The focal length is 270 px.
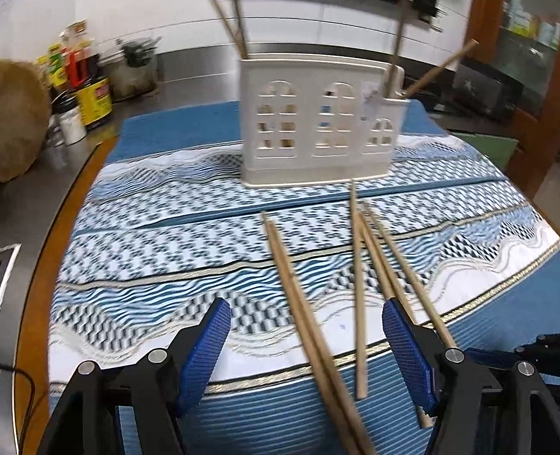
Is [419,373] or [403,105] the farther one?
[403,105]

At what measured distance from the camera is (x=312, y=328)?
18.2 cm

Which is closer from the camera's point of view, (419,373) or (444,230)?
(419,373)

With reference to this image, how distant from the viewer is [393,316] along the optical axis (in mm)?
100

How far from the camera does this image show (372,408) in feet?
0.457

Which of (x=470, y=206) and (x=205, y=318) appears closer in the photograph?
(x=205, y=318)

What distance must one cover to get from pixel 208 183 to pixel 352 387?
10.18 inches

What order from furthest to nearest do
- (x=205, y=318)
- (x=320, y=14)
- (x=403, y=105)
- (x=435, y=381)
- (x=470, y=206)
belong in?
(x=320, y=14) > (x=470, y=206) > (x=403, y=105) > (x=205, y=318) > (x=435, y=381)

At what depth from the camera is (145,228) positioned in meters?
0.249

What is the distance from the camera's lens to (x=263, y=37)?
84.1 centimetres

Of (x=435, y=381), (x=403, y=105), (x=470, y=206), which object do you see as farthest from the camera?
(x=470, y=206)

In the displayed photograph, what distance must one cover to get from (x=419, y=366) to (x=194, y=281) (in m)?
0.184

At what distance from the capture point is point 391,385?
15.0 cm

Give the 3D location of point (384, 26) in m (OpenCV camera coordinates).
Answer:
(0.431, -0.898, 0.869)

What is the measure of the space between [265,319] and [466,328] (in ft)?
0.562

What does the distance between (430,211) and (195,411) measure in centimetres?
31.1

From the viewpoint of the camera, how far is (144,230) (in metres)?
0.246

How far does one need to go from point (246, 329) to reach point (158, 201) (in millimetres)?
178

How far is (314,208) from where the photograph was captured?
28.3 cm

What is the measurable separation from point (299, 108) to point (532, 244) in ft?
1.178

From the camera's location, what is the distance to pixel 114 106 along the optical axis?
0.644m

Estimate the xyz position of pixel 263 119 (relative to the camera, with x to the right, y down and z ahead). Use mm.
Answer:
(-18, -106, 250)

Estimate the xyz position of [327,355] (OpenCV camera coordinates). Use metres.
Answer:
(0.031, 0.088, 0.167)
